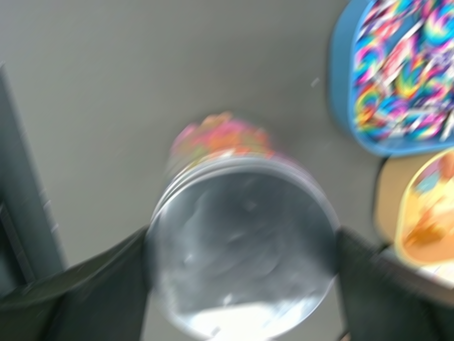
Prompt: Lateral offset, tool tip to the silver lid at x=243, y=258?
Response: Around 0.1 centimetres left.

